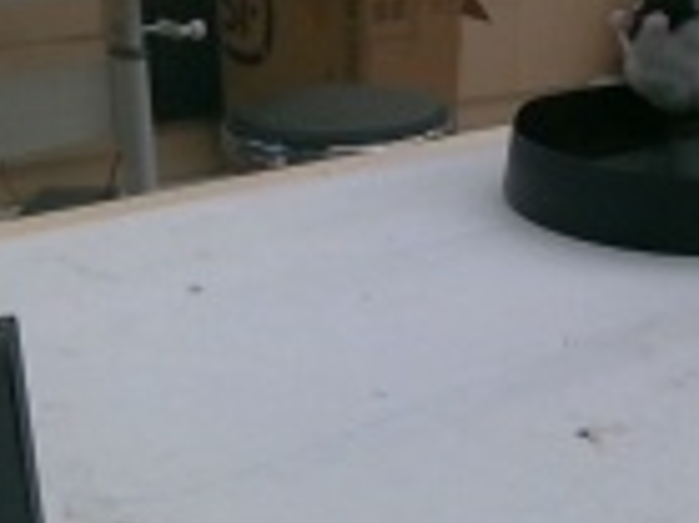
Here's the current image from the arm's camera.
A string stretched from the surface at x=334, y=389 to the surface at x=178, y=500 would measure 6.5 cm.
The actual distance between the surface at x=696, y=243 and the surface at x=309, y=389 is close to 17.2 cm.
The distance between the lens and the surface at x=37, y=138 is 203.1 cm.
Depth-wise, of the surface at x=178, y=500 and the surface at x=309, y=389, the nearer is the surface at x=178, y=500.
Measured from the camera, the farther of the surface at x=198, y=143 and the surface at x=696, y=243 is the surface at x=198, y=143.
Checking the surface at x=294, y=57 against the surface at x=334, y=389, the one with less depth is the surface at x=334, y=389.
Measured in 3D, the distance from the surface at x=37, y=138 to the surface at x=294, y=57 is 68.2 cm.
